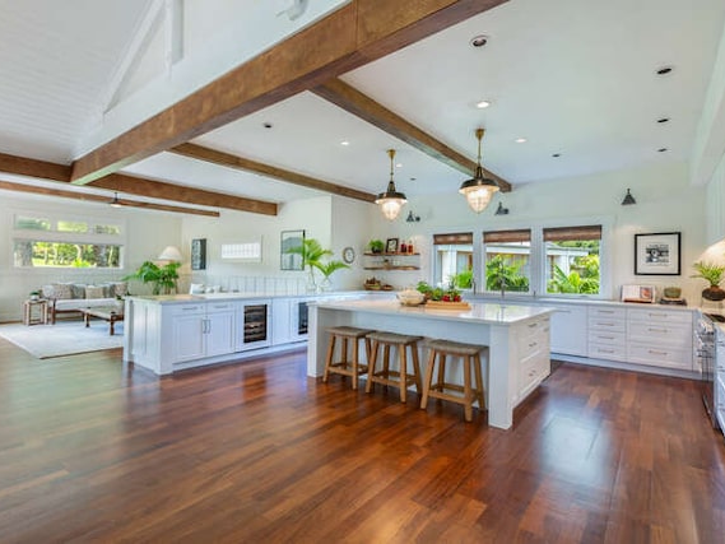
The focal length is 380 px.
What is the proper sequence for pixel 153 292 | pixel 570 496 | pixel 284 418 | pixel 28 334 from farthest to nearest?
pixel 153 292 → pixel 28 334 → pixel 284 418 → pixel 570 496

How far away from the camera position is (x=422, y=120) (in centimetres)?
378

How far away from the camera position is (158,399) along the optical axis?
11.8ft

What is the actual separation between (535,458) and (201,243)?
31.5ft

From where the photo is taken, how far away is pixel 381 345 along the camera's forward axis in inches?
171

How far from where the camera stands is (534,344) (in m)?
3.86

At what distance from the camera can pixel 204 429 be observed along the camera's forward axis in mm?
2954

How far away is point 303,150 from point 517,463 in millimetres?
4061

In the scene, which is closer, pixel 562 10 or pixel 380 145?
pixel 562 10

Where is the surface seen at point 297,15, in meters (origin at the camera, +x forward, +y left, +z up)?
(2.34, 0.40, 1.57)

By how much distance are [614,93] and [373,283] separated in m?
5.35

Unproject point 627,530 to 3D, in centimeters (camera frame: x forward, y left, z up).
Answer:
(191, -129, -126)

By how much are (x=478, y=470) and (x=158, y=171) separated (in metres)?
5.90

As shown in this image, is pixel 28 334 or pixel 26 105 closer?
pixel 26 105

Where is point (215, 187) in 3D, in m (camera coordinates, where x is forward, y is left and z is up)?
(7.05, 2.71, 1.56)

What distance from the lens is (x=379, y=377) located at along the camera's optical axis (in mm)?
3926

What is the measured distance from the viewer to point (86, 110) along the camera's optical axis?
14.3 feet

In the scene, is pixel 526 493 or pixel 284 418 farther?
pixel 284 418

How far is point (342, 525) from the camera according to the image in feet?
6.17

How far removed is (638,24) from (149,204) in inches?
359

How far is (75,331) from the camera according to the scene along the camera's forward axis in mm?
7014

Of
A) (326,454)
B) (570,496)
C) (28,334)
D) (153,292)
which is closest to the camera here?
(570,496)

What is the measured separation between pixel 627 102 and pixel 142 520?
4580 mm
